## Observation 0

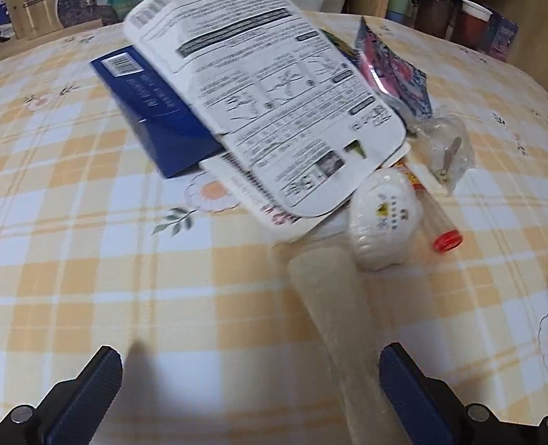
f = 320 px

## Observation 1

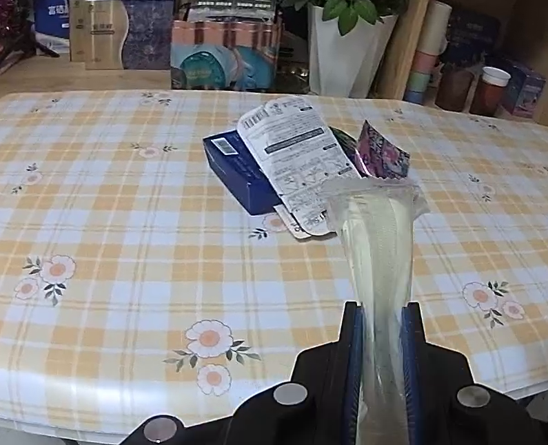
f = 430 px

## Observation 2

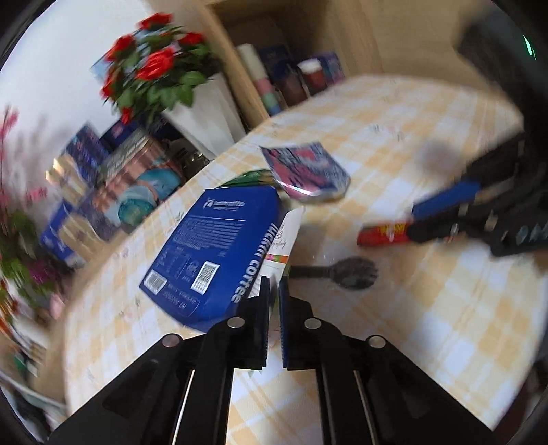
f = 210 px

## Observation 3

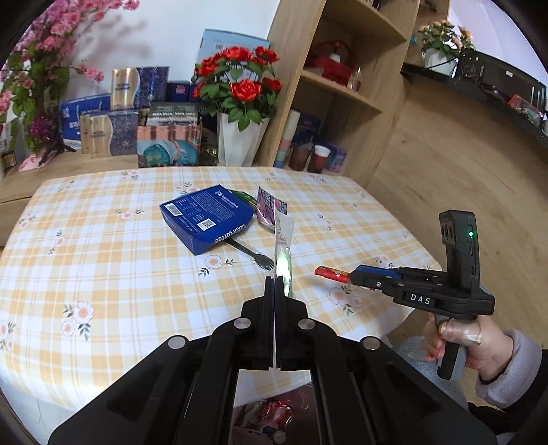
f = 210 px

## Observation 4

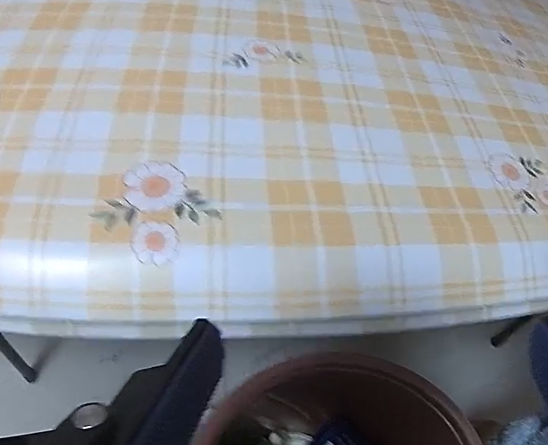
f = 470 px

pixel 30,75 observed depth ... 31.4 cm
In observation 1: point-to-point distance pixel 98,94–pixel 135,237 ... 39.7 cm
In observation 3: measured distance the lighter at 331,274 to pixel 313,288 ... 10.7 cm
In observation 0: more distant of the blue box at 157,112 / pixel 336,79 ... pixel 336,79
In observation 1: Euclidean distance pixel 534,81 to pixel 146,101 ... 85.8 cm
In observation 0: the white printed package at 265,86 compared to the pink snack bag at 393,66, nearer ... the white printed package
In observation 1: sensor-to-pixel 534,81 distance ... 83.5 cm
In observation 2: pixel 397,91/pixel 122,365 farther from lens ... pixel 397,91
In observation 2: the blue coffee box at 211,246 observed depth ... 18.8 cm
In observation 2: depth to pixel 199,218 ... 22.7 cm
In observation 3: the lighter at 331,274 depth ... 25.9 cm
